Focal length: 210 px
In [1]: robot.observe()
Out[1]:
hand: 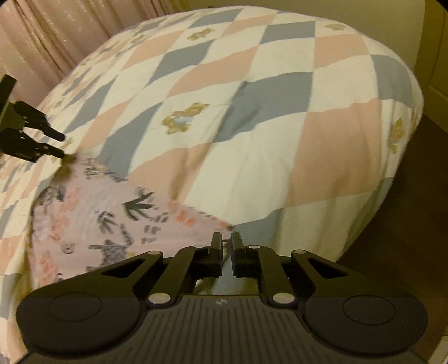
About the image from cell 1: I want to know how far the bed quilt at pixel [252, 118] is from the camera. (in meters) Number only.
0.272

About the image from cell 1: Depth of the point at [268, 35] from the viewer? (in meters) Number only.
0.370

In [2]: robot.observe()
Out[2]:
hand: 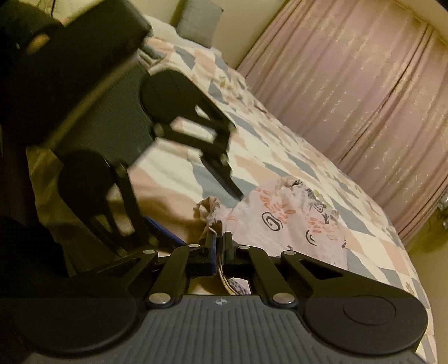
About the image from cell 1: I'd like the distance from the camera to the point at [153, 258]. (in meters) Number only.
0.082

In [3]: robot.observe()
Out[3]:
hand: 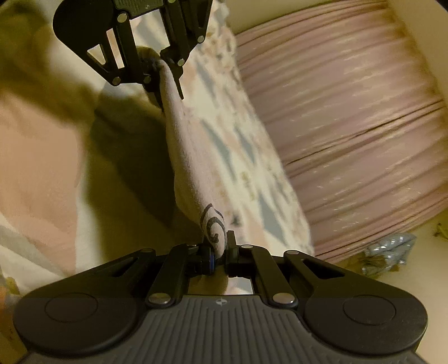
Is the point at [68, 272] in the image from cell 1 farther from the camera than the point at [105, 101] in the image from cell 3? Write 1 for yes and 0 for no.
1

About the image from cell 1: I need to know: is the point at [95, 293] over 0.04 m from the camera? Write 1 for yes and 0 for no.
1

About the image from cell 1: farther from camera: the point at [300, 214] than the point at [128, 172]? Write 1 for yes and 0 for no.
0

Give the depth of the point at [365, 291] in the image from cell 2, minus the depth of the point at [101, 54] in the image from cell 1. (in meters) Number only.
-0.742

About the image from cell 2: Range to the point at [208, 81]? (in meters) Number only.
0.839

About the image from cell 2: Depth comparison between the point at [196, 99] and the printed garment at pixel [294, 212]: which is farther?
printed garment at pixel [294, 212]

